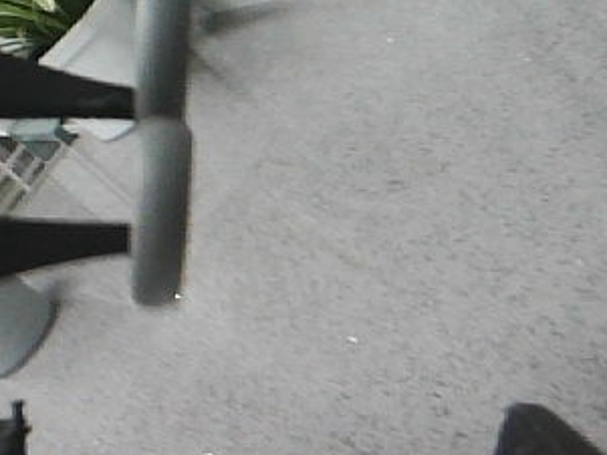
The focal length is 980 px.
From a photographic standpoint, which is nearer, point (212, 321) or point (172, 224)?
point (172, 224)

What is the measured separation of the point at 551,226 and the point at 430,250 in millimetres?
84

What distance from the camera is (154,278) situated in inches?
8.71

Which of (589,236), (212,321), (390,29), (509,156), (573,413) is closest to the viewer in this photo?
(573,413)

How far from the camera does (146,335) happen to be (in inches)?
30.94

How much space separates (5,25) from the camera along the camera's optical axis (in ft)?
3.517

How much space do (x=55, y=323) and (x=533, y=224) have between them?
53.7cm

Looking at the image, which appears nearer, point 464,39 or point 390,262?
point 390,262

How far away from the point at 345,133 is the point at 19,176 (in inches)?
20.15

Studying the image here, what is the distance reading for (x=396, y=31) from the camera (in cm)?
84.1

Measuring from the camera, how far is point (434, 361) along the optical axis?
0.533 m

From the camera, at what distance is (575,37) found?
0.650m

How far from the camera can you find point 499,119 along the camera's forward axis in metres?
0.647

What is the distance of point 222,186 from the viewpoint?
34.58 inches

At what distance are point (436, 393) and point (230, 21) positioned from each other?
765 millimetres

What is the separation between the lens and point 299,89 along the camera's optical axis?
0.903 metres

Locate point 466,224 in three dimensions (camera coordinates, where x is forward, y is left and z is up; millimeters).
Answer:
(594, -97, 2)

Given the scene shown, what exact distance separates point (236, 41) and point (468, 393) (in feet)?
2.311

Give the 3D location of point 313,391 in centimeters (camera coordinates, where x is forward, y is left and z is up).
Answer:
(58.9, -0.6, -9.8)

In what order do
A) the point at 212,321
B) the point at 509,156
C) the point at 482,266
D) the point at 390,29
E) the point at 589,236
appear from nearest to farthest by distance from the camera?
the point at 589,236, the point at 482,266, the point at 509,156, the point at 212,321, the point at 390,29

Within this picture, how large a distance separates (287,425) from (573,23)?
0.325m

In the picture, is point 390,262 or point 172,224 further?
point 390,262

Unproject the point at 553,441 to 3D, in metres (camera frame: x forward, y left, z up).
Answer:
(0.103, -0.026, -0.022)
